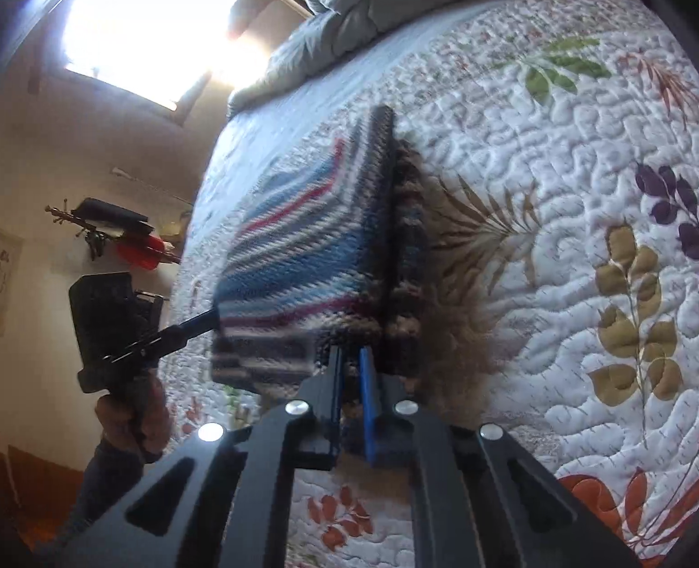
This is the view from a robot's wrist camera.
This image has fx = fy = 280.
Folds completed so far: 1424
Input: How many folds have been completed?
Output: 1424 folds
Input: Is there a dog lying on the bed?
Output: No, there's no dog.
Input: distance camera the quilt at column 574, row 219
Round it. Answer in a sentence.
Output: In this image, the depth of the quilt at column 574, row 219 is roughly 12 centimetres.
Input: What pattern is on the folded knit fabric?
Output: Multicoloured stripes
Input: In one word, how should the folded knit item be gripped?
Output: Gently
